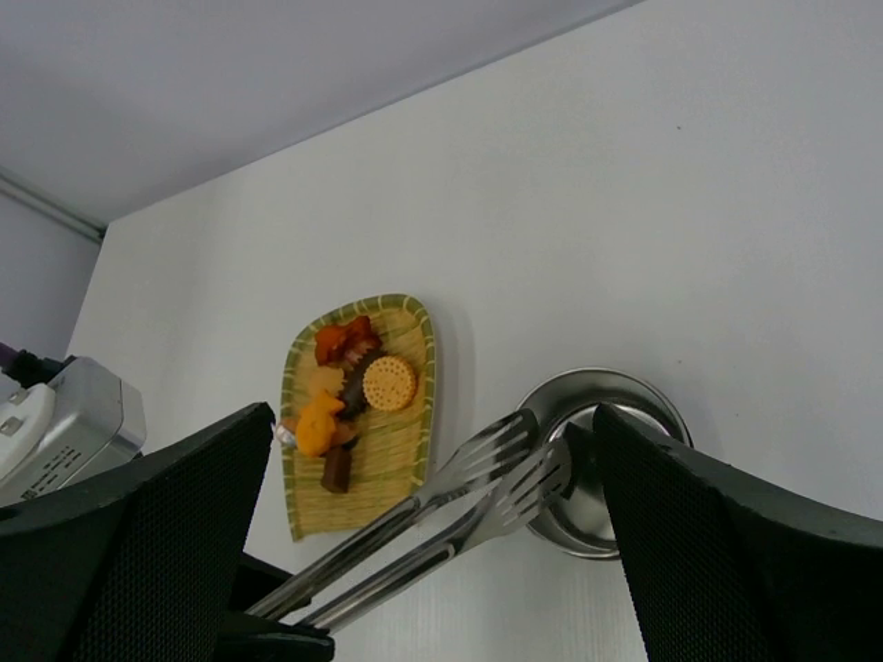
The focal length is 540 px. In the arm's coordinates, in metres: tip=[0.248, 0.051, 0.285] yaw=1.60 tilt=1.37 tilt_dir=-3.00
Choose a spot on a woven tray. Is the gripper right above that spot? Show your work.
Woven tray: pixel (400, 324)
Where the gripper would land: (620, 528)
Error right in the image ≈ -0.167 m
Error up in the image ≈ 0.186 m
Image right, in the arm's axes = (cos(yaw), sin(yaw)) = (cos(1.60), sin(1.60)) = (-0.029, 1.000)
Image up, in the arm's axes = (-sin(yaw), cos(yaw)) = (-1.000, -0.029)
Move = error right * image right + error up * image up = -0.167 * (-0.029, 1.000) + 0.186 * (-1.000, -0.029) = (-0.181, -0.172) m
Goal = tip + move = (0.248, 0.051) + (-0.181, -0.172) = (0.067, -0.121) m
Length of the move = sqrt((-0.181)^2 + (-0.172)^2) = 0.250 m
Lined up (within 0.02 m)? 0.250 >= 0.02, so no
